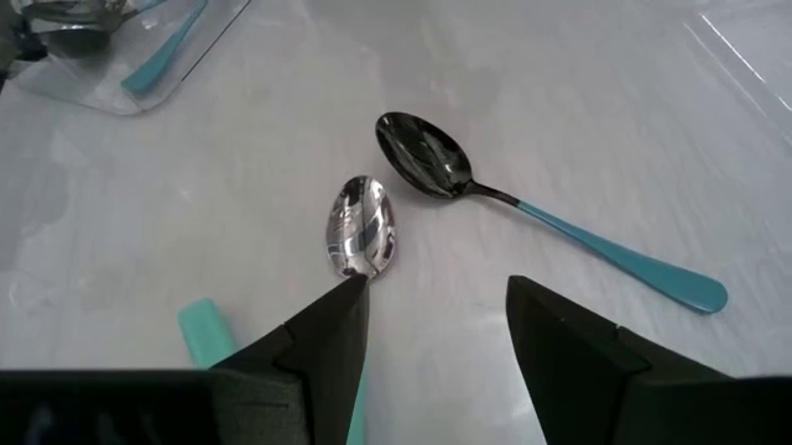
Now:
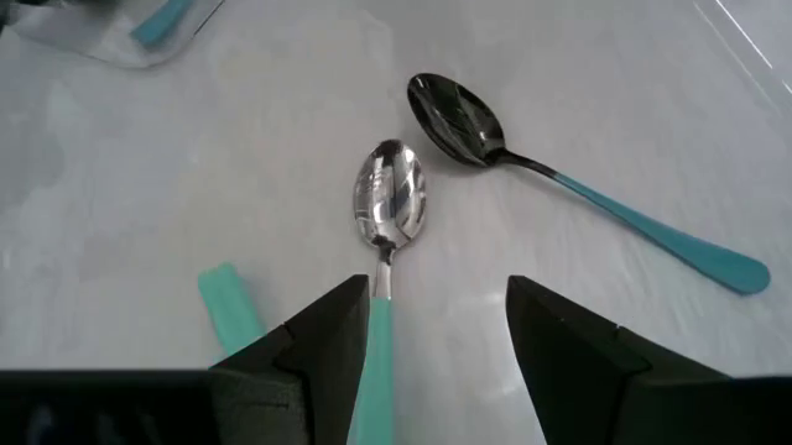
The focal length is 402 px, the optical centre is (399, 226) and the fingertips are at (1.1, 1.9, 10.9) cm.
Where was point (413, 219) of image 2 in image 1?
[382, 252]
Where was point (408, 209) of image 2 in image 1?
[377, 243]
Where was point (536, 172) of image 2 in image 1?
[502, 201]
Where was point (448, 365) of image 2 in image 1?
[420, 391]
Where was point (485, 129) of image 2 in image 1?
[451, 161]
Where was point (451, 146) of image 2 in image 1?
[418, 179]
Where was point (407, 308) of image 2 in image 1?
[379, 338]
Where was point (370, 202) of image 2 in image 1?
[341, 237]
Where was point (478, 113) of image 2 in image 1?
[441, 146]
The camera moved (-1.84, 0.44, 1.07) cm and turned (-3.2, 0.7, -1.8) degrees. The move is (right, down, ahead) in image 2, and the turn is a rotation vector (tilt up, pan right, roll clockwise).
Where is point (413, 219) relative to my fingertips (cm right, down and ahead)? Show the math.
In image 1: (382, 252)
Lens distortion: small
Corrected for the turn = (382, 252) rotated by (3.2, -0.7, 1.8) degrees = (377, 229)
Disparity in x = 377 − 413 = -36 px
Pixels from centre = 377 − 399 = -22 px
Depth = (focal length × move right − pixels from centre × move ahead) / disparity = (402 × (-1.84) − (-22) × 1.07) / (-36) = (-739.68 − (-23.54)) / (-36) = -716.14 / (-36) = 19.9 cm
Right of the camera = (x − centre x) × depth / focal length = (413 − 399) × 19.9 / 402 = 0.7 cm
Down from the camera = (y − centre y) × depth / focal length = (219 − 226) × 19.9 / 402 = -0.3 cm
Offset = (right, down, depth) − fingertips = (0.7, -0.3, 19.9) − (1.1, 1.9, 10.9) = (-0.4, -2.2, 9.0) cm
Is that point where the fingertips would close? no
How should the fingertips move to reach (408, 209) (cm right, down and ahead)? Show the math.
In image 1: (377, 243)
Lens distortion: small
Corrected for the turn = (377, 243) rotated by (3.2, -0.7, 1.8) degrees = (372, 220)
Disparity in x = 372 − 408 = -36 px
Pixels from centre = 372 − 399 = -27 px
Depth = (focal length × move right − pixels from centre × move ahead) / disparity = (402 × (-1.84) − (-27) × 1.07) / (-36) = (-739.68 − (-28.89)) / (-36) = -710.79 / (-36) = 19.7 cm
Right of the camera = (x − centre x) × depth / focal length = (408 − 399) × 19.7 / 402 = 0.4 cm
Down from the camera = (y − centre y) × depth / focal length = (209 − 226) × 19.7 / 402 = -0.8 cm
Offset = (right, down, depth) − fingertips = (0.4, -0.8, 19.7) − (1.1, 1.9, 10.9) = (-0.7, -2.7, 8.8) cm
Is that point where the fingertips would close? no
